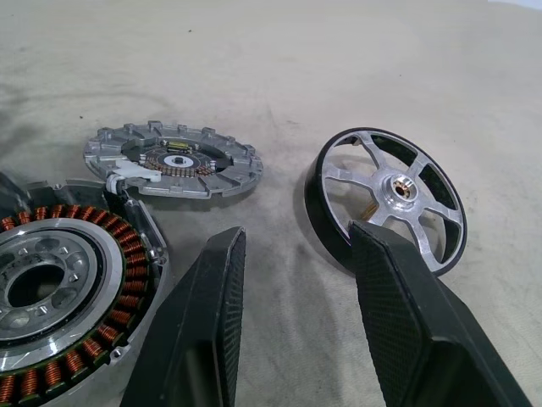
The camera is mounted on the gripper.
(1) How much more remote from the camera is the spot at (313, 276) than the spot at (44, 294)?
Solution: 0.033m
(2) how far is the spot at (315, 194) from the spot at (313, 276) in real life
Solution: 0.036m
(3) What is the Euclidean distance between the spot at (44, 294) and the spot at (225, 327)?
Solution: 0.089m
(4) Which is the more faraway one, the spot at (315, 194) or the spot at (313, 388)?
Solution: The spot at (315, 194)
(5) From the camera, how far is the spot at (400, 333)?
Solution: 0.064m
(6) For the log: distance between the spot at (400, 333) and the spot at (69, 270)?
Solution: 0.104m
